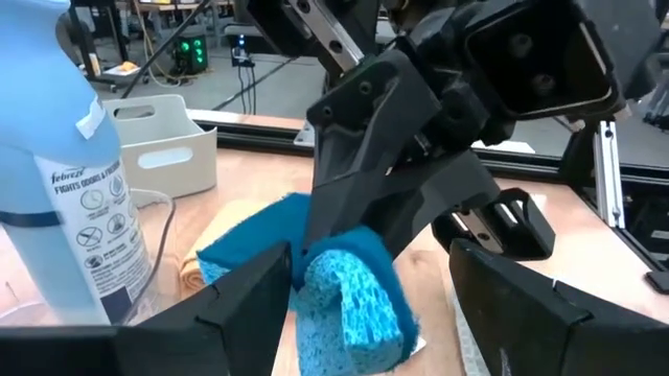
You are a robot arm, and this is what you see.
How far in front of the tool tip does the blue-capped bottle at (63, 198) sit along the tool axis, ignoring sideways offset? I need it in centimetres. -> 5.3 cm
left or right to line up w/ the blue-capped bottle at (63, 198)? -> Left
